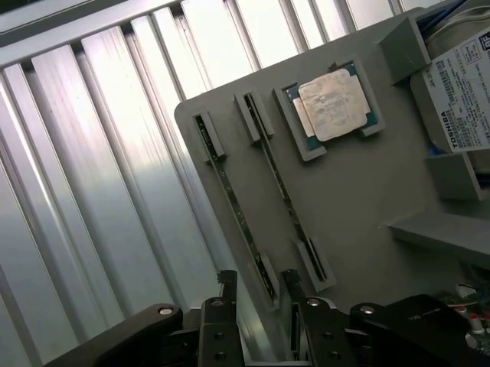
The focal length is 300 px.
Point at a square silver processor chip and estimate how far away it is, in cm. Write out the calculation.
Location: (333, 103)
Edge pixels: (320, 76), (343, 135)
Span in pixels = sqrt((343 - 320)^2 + (135 - 76)^2) = 63 px
Physical span ≈ 4.4 cm
Distance = focal length * physical span / span in pixels = 300 * 4.4 / 63 = 21.0 cm
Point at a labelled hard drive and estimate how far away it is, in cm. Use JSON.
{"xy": [460, 99], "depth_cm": 17.9}
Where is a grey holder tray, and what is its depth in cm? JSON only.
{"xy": [367, 190], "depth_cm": 22.5}
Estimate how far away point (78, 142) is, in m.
0.228
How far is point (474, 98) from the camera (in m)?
0.169
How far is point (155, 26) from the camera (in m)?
0.229
